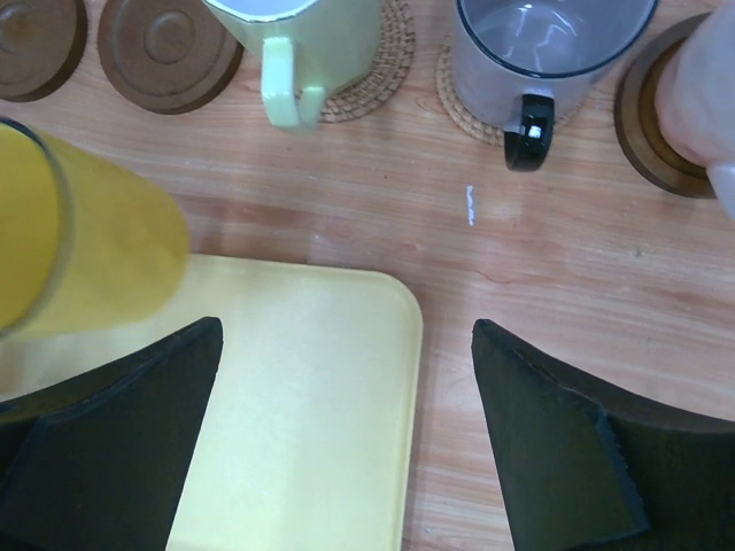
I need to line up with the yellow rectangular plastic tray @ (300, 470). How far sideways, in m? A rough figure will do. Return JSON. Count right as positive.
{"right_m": -0.04}

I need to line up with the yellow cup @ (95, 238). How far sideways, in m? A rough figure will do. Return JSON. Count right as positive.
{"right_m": -0.10}

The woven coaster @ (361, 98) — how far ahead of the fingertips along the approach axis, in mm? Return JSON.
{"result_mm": 201}

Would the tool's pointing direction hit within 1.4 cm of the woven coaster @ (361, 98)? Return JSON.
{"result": false}

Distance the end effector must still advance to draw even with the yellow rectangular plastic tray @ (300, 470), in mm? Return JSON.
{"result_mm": 11}

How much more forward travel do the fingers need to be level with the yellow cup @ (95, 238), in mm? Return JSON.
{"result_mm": 43}

